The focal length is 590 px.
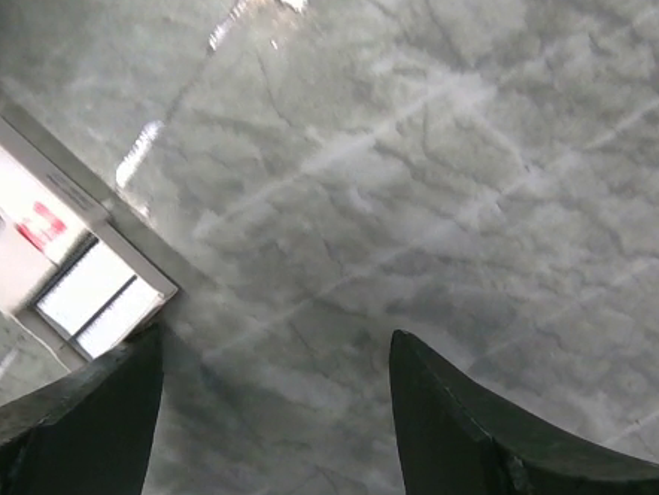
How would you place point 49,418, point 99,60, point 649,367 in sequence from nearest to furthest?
point 49,418 < point 99,60 < point 649,367

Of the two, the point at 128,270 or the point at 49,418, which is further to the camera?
the point at 128,270

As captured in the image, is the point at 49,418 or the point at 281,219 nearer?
the point at 49,418

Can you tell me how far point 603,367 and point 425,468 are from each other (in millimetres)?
74

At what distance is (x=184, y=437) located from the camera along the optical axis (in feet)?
0.506

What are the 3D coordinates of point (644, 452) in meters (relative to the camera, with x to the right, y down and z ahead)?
(0.085, 0.056, 0.160)

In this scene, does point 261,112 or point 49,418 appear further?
point 261,112

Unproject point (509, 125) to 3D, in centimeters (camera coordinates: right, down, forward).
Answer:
(4.2, -2.9, 14.2)

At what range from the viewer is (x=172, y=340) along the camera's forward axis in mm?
149

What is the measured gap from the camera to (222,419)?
154mm

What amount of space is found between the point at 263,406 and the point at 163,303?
38mm

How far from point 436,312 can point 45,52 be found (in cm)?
11.3

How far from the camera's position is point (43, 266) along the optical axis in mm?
128

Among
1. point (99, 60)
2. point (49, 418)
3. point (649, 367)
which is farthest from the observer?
point (649, 367)

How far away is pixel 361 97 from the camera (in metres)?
0.139

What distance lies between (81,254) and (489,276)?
0.099 metres

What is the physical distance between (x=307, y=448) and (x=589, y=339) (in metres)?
0.079

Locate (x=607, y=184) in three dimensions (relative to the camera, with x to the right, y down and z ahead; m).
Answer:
(0.067, -0.015, 0.146)

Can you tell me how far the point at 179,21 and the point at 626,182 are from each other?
0.112m

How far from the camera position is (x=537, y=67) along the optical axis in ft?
0.458

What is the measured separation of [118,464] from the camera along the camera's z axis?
109 millimetres

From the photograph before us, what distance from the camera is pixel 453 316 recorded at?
0.151 metres

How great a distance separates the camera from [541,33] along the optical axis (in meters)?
0.138
